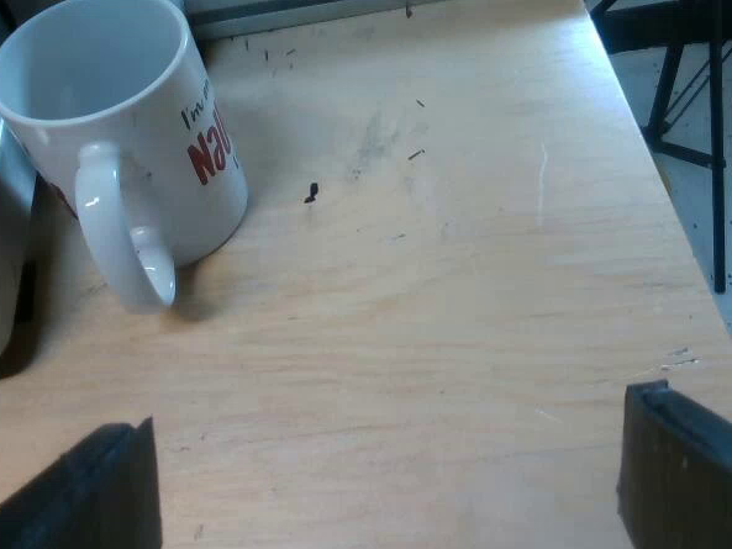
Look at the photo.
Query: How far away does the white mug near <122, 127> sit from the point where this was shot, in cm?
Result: Its depth is about 28.5 cm.
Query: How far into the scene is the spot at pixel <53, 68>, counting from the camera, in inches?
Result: It's roughly 13.1 in from the lens.
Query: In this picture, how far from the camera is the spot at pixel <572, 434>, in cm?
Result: Its depth is about 28.4 cm.
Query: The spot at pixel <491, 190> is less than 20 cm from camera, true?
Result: No.
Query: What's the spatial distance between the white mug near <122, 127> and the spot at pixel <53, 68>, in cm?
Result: Estimated: 7.3 cm.
